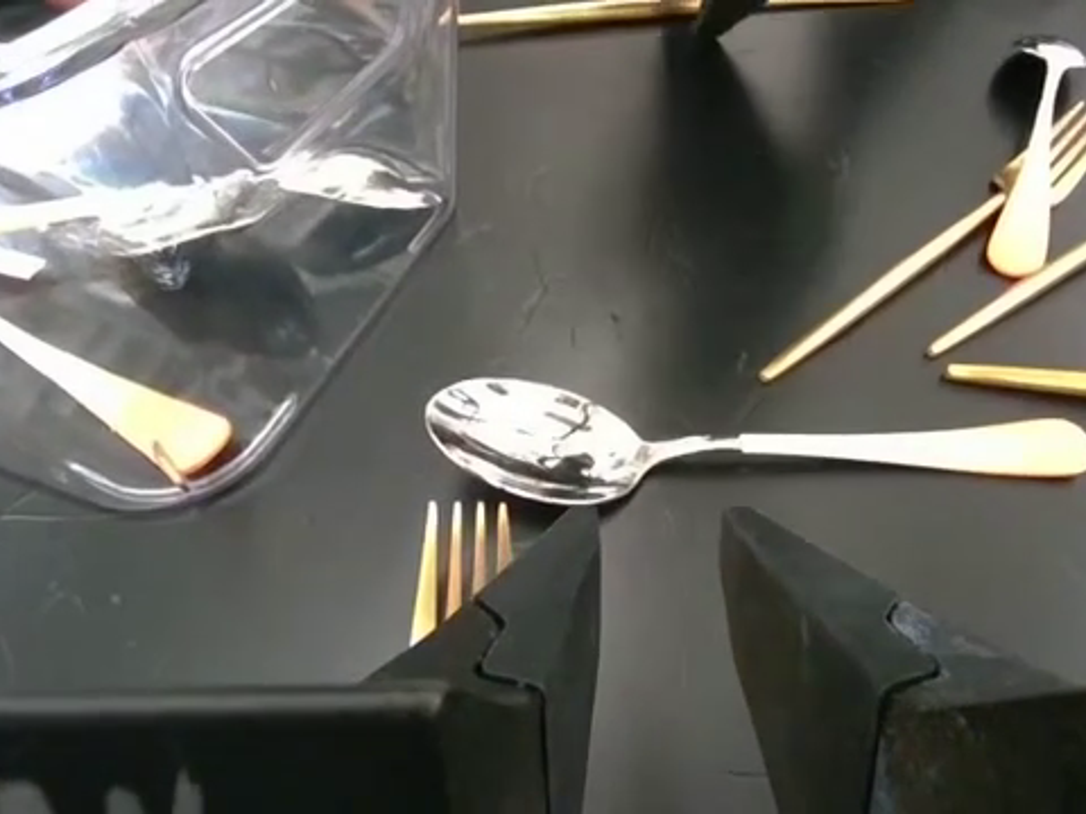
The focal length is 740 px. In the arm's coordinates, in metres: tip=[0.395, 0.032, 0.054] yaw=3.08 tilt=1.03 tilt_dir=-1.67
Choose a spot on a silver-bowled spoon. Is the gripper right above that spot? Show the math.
Silver-bowled spoon: at (541, 442)
Where the gripper would land: (628, 668)
Offset right in the picture ≈ -0.020 m
Offset up in the picture ≈ 0.045 m
Picture right, in the arm's axes = (cos(yaw), sin(yaw)) = (cos(3.08), sin(3.08)) = (-0.998, 0.062)
Picture up, in the arm's axes = (-sin(yaw), cos(yaw)) = (-0.062, -0.998)
Move = offset right × picture right + offset up × picture up = -0.020 × (-0.998, 0.062) + 0.045 × (-0.062, -0.998) = (0.017, -0.046) m
New position = tip + move = (0.395, 0.032) + (0.017, -0.046) = (0.412, -0.014) m
Length of the move = √(0.017² + (-0.046)²) = 0.049 m
Lined up (within 0.02 m)? 0.049 ≥ 0.02, so no
